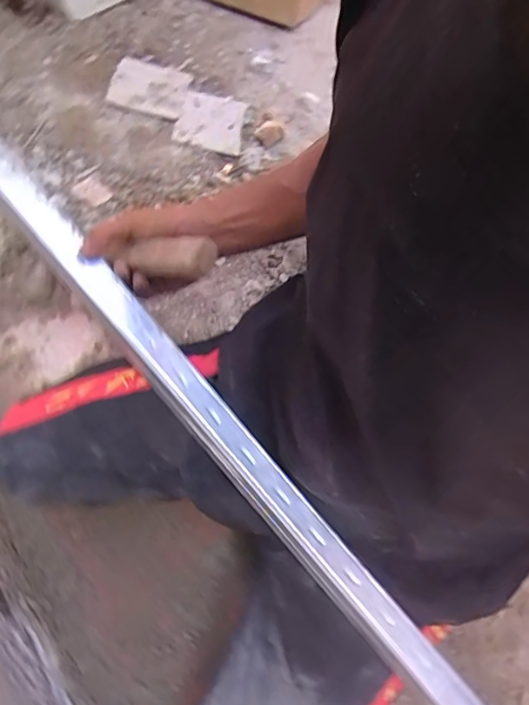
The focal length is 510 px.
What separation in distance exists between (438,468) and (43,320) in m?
0.73

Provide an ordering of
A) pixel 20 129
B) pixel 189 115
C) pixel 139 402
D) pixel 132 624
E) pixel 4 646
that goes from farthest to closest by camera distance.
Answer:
1. pixel 189 115
2. pixel 20 129
3. pixel 132 624
4. pixel 4 646
5. pixel 139 402

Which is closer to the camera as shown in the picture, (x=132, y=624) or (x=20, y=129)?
(x=132, y=624)

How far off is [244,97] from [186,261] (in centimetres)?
93.6

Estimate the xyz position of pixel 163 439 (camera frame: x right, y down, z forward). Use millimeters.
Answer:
(-102, 87, 508)

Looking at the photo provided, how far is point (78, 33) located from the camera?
1.21 metres

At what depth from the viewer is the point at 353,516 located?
43.0cm

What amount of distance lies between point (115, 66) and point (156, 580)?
3.605ft

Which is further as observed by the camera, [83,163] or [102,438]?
[83,163]

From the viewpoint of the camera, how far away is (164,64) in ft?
3.93

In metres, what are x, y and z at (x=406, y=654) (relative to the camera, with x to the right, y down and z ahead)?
(0.127, 0.271, 0.453)

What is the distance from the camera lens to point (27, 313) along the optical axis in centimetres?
85.5

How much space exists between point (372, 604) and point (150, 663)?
340 millimetres

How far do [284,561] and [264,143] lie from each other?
914 mm

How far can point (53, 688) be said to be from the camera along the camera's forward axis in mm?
609

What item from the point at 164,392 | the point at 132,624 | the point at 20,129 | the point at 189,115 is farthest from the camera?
the point at 189,115

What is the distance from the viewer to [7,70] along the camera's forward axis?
1.14 m

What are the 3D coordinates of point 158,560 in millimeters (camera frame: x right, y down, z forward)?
(-145, 285, 692)

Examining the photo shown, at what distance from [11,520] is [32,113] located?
0.84 m

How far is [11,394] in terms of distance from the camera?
795 mm

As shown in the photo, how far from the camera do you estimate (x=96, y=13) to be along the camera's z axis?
1237 millimetres

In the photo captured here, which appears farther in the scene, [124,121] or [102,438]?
[124,121]

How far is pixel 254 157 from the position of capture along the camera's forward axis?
1.12m
